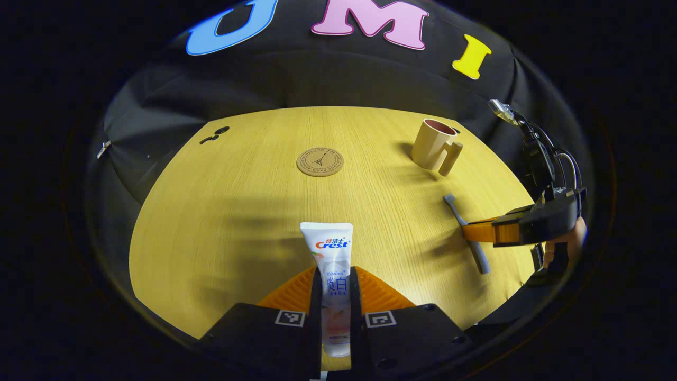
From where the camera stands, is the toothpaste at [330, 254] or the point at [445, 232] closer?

the toothpaste at [330, 254]

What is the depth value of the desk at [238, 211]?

23.3cm.

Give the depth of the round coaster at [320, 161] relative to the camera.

Somewhere near 32.1cm.

